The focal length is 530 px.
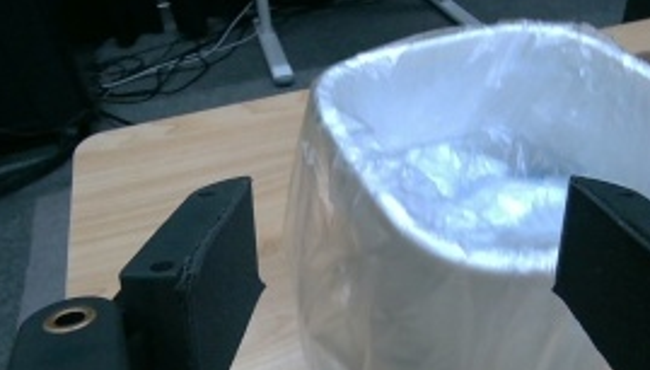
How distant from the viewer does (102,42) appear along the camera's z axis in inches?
84.65

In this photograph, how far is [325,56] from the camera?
1966 mm

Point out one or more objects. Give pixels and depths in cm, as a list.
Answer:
- bin (508, 269): 12.4 cm

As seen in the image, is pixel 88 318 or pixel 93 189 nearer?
pixel 88 318

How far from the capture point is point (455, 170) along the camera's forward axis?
22.6 cm

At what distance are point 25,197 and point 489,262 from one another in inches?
64.16

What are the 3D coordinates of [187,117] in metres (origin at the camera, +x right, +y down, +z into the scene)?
(-0.122, -0.060, 0.482)

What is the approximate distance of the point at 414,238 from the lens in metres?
0.136

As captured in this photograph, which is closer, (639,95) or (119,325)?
(119,325)

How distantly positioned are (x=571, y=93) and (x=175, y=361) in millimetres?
202

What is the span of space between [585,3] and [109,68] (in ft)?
6.243

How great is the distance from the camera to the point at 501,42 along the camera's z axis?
8.73 inches

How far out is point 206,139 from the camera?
454 millimetres

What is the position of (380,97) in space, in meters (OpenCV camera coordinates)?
(0.023, -0.036, 0.217)

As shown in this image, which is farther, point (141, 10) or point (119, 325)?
point (141, 10)

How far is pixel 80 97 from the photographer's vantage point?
1.495 m

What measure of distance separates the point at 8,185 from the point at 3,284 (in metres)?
0.360

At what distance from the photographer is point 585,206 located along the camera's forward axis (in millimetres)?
92
